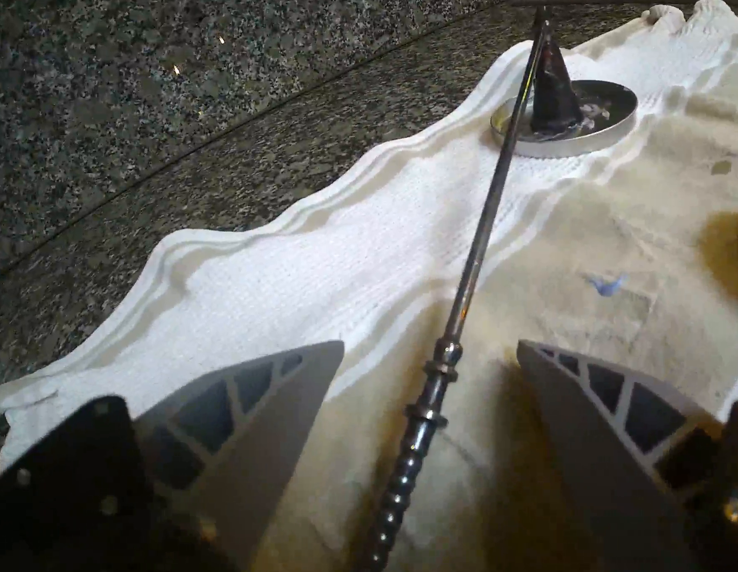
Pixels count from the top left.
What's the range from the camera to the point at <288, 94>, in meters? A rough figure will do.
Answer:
0.46 m
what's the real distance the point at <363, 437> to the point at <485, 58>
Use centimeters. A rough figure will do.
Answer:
37 cm
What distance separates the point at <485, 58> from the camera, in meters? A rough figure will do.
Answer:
0.36 m
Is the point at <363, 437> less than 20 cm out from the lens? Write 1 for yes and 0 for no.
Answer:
1
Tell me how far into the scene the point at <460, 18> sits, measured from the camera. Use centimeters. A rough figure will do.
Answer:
53 cm
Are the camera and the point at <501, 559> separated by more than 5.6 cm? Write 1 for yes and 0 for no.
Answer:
1
